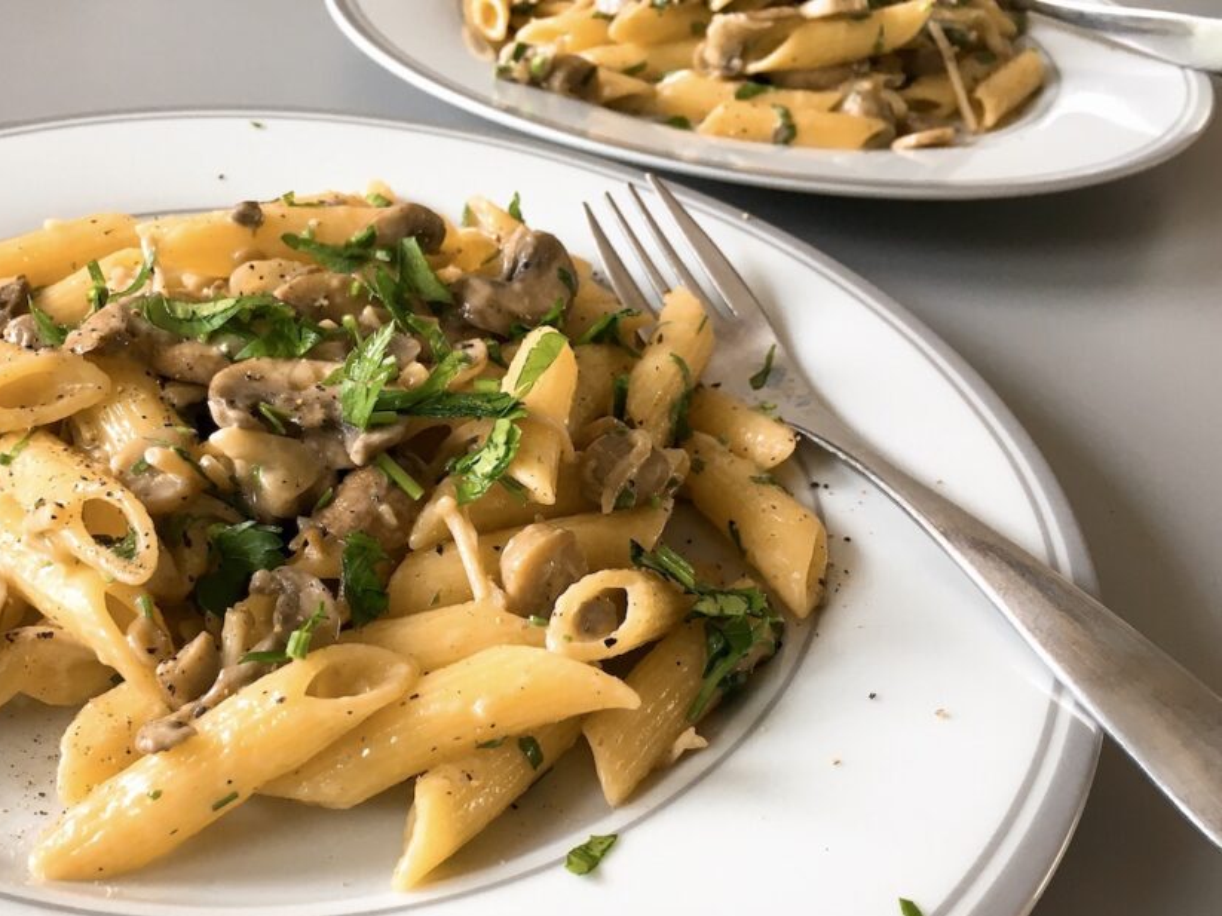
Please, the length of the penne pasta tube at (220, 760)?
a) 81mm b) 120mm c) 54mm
c) 54mm
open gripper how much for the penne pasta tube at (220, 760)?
12mm
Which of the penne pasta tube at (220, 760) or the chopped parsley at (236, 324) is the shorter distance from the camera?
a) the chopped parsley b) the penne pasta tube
b) the penne pasta tube
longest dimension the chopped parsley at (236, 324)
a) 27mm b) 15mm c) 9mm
a) 27mm
